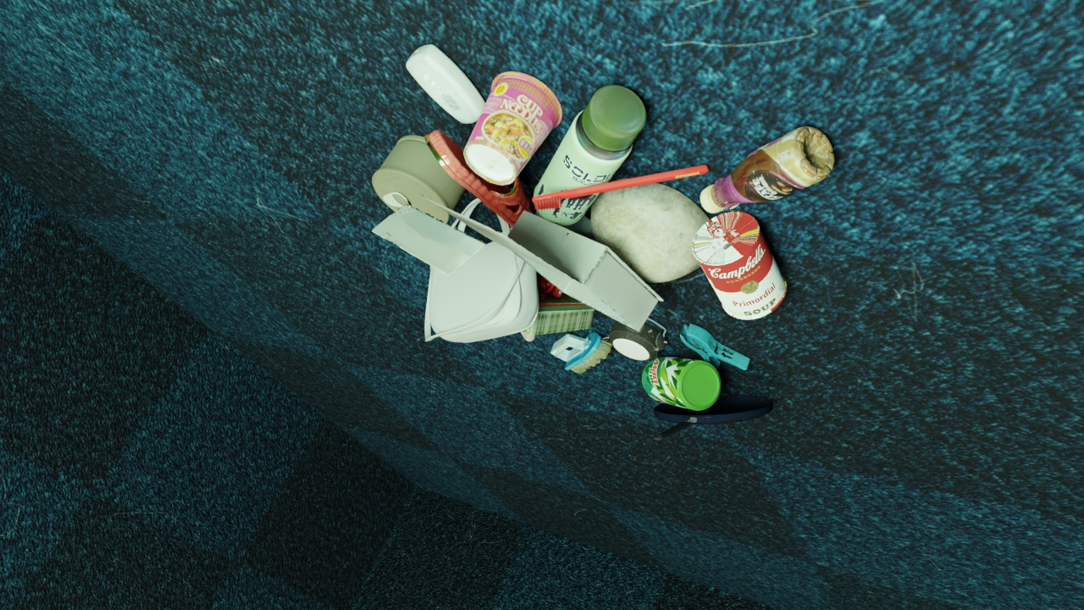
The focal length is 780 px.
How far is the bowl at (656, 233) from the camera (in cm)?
104.9
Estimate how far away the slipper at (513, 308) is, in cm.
138.2
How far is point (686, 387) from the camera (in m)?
1.292
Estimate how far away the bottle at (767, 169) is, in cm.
85.9
